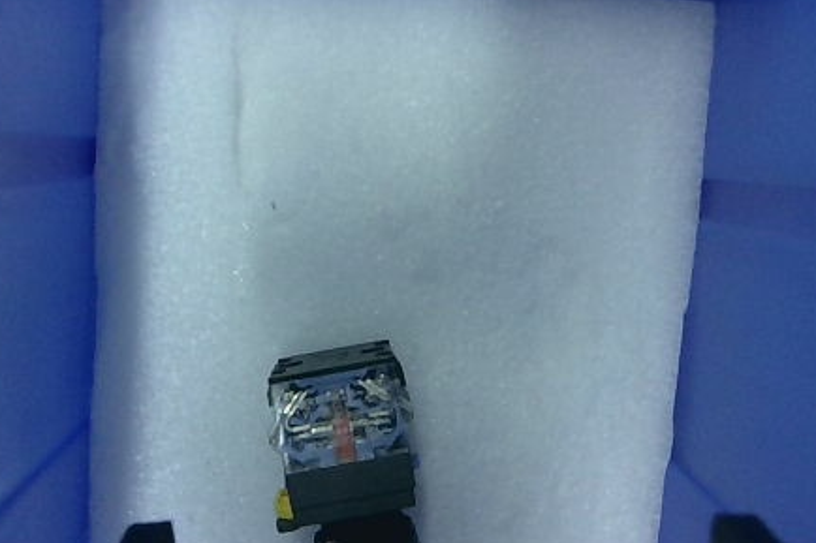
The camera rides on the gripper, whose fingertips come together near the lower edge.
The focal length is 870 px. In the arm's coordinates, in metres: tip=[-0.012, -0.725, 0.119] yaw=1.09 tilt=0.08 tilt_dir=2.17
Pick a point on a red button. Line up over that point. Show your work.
Red button: pixel (348, 495)
Spot straight below the gripper: (411, 448)
Error right in the picture: about -0.016 m
Error up in the picture: about -0.011 m
Picture right, in the arm's axes = (cos(yaw), sin(yaw)) = (cos(1.09), sin(1.09)) = (0.462, 0.887)
Picture up, in the arm's axes = (-sin(yaw), cos(yaw)) = (-0.887, 0.462)
Move = error right * picture right + error up * picture up = -0.016 * (0.462, 0.887) + (-0.011) * (-0.887, 0.462) = (0.002, -0.019) m
Goal = tip + move = (-0.012, -0.725) + (0.002, -0.019) = (-0.010, -0.744) m
Length of the move = sqrt(0.002^2 + (-0.019)^2) = 0.019 m
Lined up to begin with (within 0.02 m)? 0.019 < 0.02, so yes
